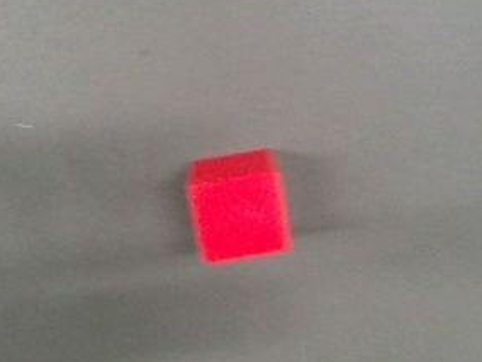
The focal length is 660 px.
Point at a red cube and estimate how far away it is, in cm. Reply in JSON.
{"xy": [236, 194], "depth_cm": 25.7}
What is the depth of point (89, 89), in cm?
28.1
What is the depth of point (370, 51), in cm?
27.9
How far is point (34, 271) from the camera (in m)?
0.302
